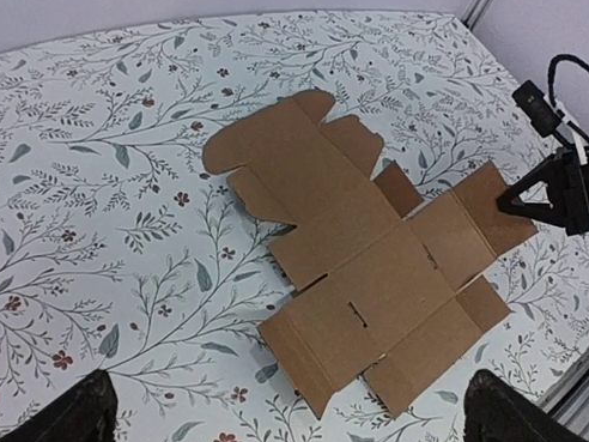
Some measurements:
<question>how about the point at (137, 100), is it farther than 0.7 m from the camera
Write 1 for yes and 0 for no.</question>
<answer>0</answer>
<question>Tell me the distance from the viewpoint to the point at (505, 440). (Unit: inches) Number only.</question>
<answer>2.9</answer>
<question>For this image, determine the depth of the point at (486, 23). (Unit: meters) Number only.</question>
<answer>0.821</answer>
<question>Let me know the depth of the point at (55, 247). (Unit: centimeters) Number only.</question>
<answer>36.4</answer>
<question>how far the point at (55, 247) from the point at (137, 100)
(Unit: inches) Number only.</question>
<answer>8.6</answer>
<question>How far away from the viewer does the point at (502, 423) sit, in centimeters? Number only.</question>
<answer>7.7</answer>
